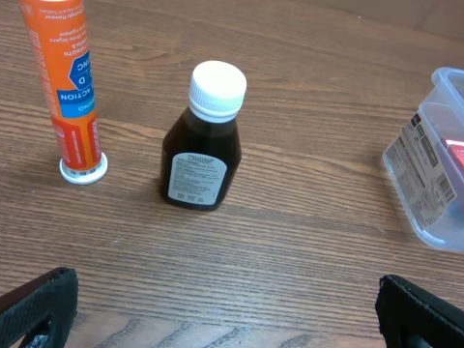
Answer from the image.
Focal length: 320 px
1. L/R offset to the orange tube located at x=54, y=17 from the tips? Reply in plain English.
Something like 3.0 in to the left.
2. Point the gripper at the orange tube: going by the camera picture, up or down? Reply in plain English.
Looks like up.
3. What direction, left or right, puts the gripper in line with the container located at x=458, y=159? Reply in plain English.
The container located at x=458, y=159? right.
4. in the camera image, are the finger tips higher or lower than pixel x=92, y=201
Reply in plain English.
In the camera image, the finger tips appear lower than pixel x=92, y=201.
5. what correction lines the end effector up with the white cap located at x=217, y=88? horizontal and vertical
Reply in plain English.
0.1 in to the left and 1.6 in up, roughly.
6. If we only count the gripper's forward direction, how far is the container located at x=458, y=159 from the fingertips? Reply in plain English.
Looks like 5.6 in.
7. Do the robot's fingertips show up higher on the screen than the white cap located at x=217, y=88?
No.
